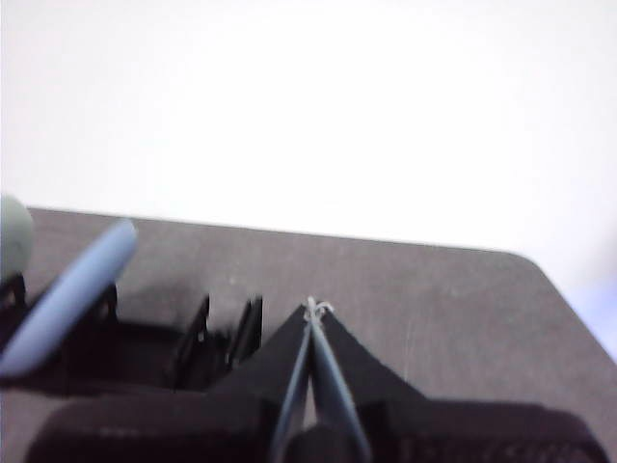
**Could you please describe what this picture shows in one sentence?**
A gripper reaches over a dark grey surface, with a black rack-like object holding a light blue, plate-like item on the left and a plain white background behind.

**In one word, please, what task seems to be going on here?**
Organizing

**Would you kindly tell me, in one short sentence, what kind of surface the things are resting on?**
They are on a flat, dark grey surface.

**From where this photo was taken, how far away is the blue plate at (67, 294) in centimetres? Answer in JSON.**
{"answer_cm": 40.1}

